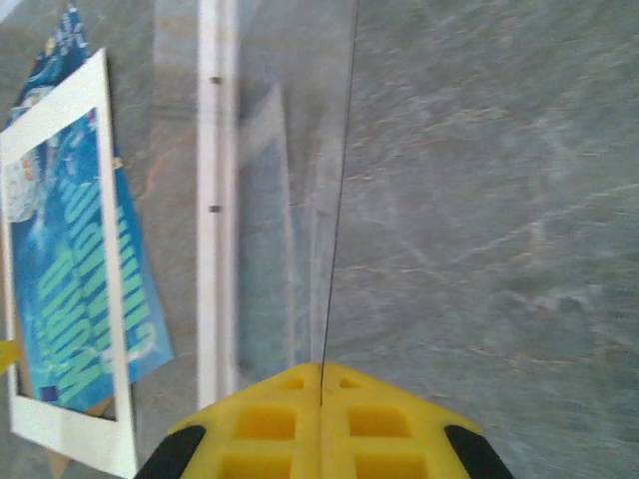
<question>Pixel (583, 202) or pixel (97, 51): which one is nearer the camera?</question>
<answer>Pixel (583, 202).</answer>
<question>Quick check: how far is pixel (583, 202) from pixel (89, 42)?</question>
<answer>0.46 meters.</answer>
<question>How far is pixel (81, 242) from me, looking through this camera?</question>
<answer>0.40 meters.</answer>
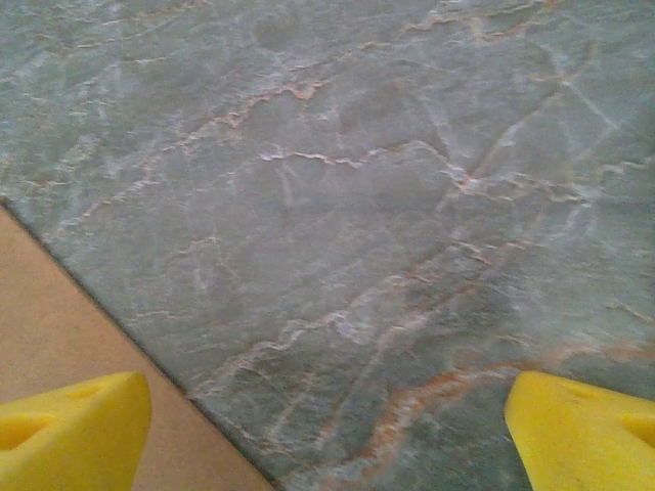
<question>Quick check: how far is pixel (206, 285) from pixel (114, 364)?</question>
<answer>0.04 meters.</answer>
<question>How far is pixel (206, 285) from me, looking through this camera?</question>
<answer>0.12 meters.</answer>
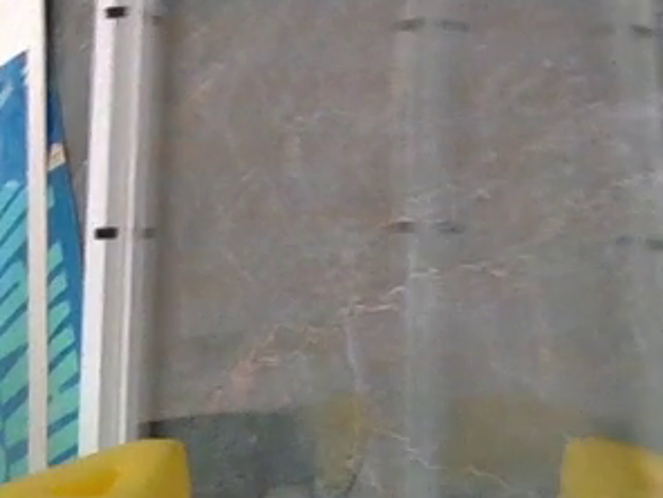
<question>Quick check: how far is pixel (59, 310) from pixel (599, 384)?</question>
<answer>0.29 meters.</answer>
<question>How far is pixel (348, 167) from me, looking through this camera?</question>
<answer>0.25 meters.</answer>
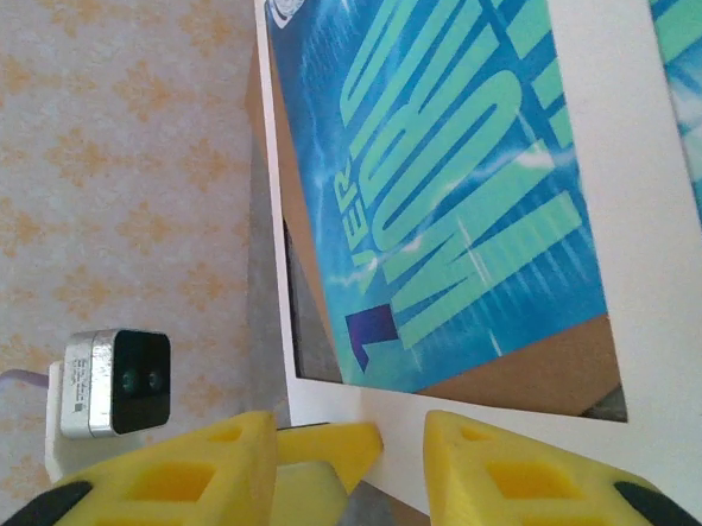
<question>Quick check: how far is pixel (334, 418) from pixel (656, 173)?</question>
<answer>0.22 meters.</answer>
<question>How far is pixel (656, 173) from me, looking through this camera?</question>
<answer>0.10 meters.</answer>
